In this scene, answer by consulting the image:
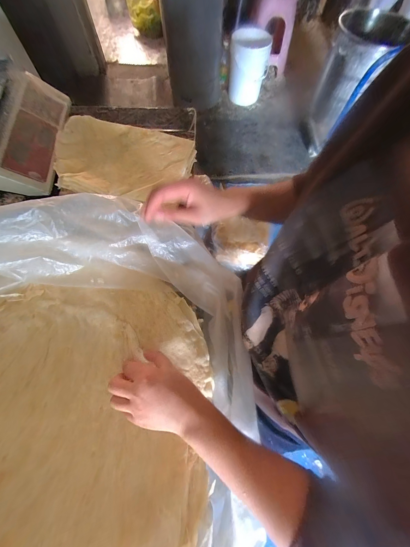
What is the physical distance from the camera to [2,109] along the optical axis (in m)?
0.466

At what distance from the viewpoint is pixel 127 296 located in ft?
1.273

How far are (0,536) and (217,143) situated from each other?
1912 millimetres

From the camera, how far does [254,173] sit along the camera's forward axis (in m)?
1.582

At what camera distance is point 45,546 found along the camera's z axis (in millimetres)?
273

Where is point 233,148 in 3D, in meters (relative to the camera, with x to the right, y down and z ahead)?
(0.216, -0.949, 1.631)

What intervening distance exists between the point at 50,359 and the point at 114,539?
25.2 centimetres

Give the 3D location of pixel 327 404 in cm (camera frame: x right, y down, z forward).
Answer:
(12.1, 12.9, 21.1)

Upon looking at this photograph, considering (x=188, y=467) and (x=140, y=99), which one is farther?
(x=140, y=99)

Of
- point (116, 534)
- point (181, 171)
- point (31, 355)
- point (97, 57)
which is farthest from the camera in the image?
point (97, 57)

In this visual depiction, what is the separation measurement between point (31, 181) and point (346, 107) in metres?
1.597

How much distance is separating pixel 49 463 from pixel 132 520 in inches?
5.51

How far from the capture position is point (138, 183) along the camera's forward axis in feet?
1.513

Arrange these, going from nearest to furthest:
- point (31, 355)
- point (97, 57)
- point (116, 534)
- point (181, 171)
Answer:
point (116, 534), point (31, 355), point (181, 171), point (97, 57)

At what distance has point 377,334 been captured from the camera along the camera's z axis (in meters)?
0.160

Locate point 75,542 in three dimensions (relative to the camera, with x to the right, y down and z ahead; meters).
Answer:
(-0.166, 0.345, 0.274)

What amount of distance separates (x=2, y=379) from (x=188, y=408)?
0.294 metres

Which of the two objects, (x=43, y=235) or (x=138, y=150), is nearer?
(x=43, y=235)

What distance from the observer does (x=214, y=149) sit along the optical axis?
5.217 feet

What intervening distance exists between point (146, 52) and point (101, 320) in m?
2.710

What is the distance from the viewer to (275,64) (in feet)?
6.042

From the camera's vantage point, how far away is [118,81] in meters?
1.974

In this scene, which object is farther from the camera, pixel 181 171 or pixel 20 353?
pixel 181 171
